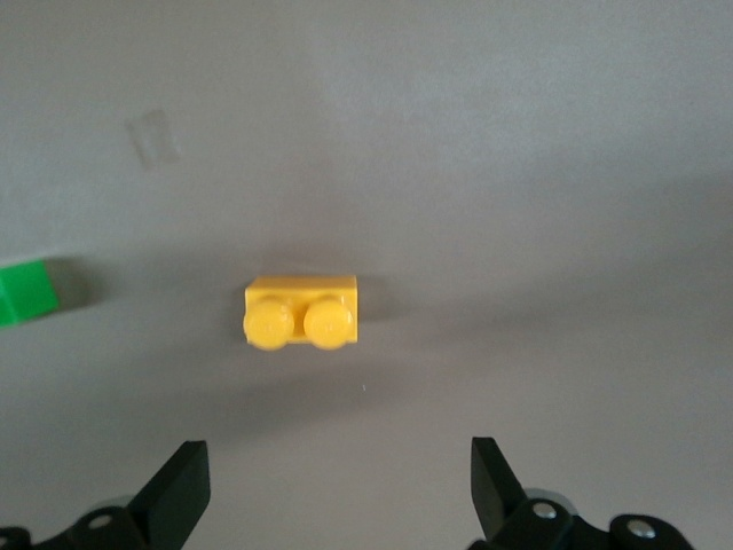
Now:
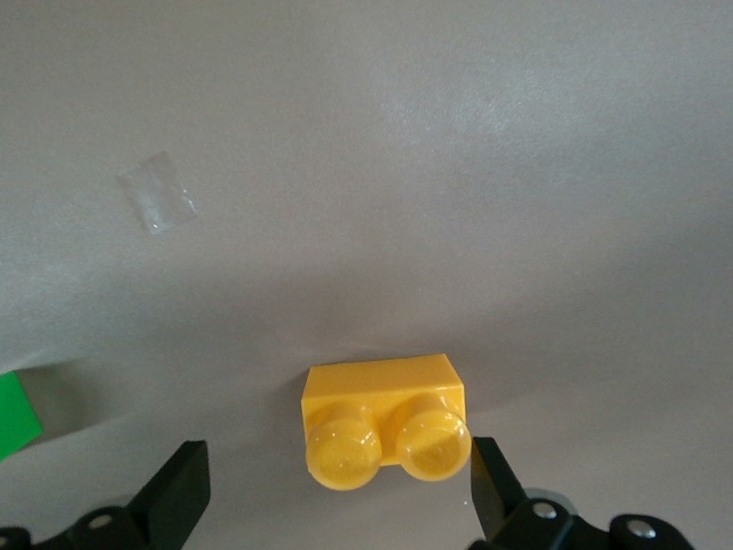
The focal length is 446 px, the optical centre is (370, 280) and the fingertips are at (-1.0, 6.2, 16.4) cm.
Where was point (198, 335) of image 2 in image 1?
[178, 245]
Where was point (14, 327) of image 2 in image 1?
[42, 226]
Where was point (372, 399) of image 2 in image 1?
[294, 295]
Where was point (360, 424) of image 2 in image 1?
[282, 306]
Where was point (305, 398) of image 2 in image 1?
[248, 289]
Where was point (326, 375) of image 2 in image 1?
[267, 280]
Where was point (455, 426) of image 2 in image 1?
[345, 315]
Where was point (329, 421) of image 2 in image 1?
[262, 302]
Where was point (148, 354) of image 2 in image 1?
[140, 256]
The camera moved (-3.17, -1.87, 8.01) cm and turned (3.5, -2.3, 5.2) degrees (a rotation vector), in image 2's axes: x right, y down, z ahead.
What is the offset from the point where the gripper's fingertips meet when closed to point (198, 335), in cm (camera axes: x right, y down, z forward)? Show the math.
Same point in image 1: (178, 245)
Lens distortion: small
With the camera's turn undone = (178, 245) rotated by (-3.5, 2.3, -5.2) degrees = (198, 289)
Parallax in y = 289 − 335 = -46 px
Pixels from centre = 289 − 280 = 9 px
Depth = (focal length × move down − pixels from centre × move ahead) / parallax = (446 × (-1.87) − 9 × 8.01) / (-46) = (-834.02 − 72.09) / (-46) = -906.11 / (-46) = 19.7 cm
Right of the camera = (x − centre x) × depth / focal length = (198 − 370) × 19.7 / 446 = -7.6 cm
Down from the camera = (y − centre y) × depth / focal length = (335 − 280) × 19.7 / 446 = 2.4 cm
From the fingertips = (right, down, depth) − fingertips = (-7.6, 2.4, 19.7) − (-1.0, 6.2, 16.4) = (-6.6, -3.8, 3.3) cm
Between the fingers? no
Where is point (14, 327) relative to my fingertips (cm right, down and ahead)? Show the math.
Same point in image 1: (42, 226)
Lens distortion: small
With the camera's turn undone = (42, 226) rotated by (-3.5, 2.3, -5.2) degrees = (68, 283)
Parallax in x = 68 − 14 = 54 px
Pixels from centre = 68 − 370 = -302 px
Depth = (focal length × move right − pixels from centre × move ahead) / parallax = (446 × (-3.17) − (-302) × 8.01) / 54 = (-1413.82 − (-2419.02)) / 54 = 1005.2 / 54 = 18.6 cm
Right of the camera ≈ -15.0 cm
Down from the camera ≈ 2.0 cm
From the fingertips = (right, down, depth) − fingertips = (-15.0, 2.0, 18.6) − (-1.0, 6.2, 16.4) = (-14.0, -4.2, 2.2) cm
Between the fingers? no
